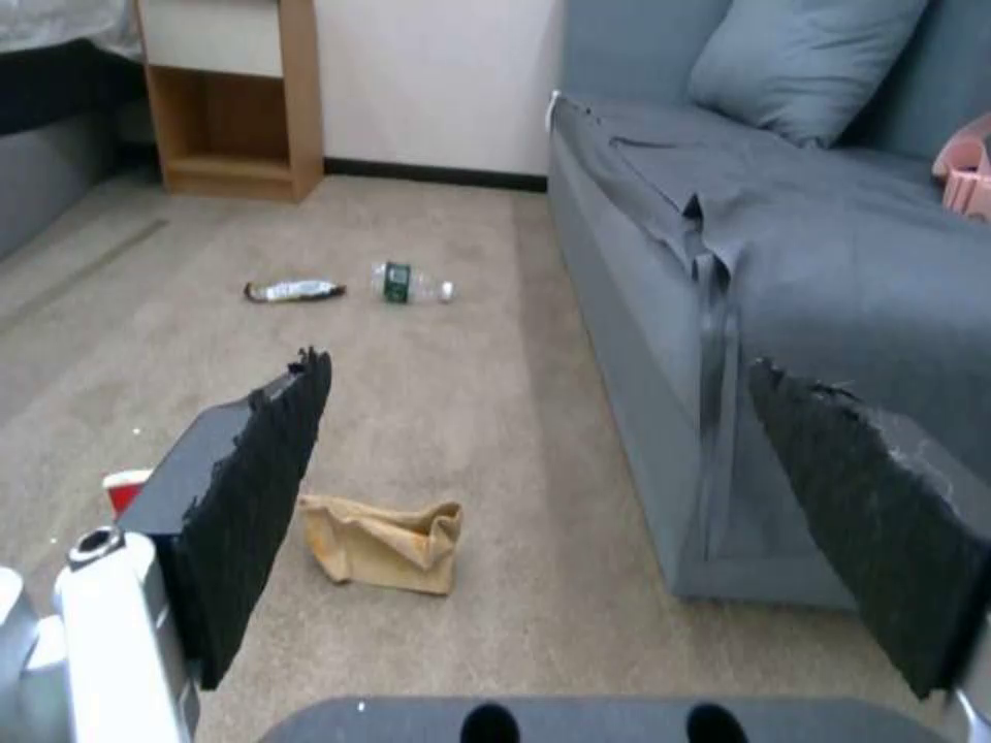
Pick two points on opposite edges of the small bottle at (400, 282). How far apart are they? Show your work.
Physical size ≈ 17.6 cm
Edges: (371, 282), (451, 282)
Size in pixels = 451 - 371 = 80 px
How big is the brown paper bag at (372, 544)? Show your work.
Physical size ≈ 16.6 cm
Edges: (308, 541), (454, 549)
Size in pixels = √((454 - 308)² + (549 - 541)²) = 146 px
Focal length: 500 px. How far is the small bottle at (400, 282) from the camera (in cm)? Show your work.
Depth = focal length · physical size / size in pixels = 500 · 17.6 / 80 = 110.0 cm
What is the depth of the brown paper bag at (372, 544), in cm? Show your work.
Depth = focal length · physical size / size in pixels = 500 · 16.6 / 146 = 56.8 cm
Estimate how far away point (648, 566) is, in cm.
62.5
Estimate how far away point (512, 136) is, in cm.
182.9
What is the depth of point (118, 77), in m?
1.433
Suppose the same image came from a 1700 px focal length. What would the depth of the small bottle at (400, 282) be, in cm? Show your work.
Depth = focal length · physical size / size in pixels = 1700 · 17.6 / 80 = 374.0 cm
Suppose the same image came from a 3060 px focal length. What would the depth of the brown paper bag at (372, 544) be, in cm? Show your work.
Depth = focal length · physical size / size in pixels = 3060 · 16.6 / 146 = 347.9 cm
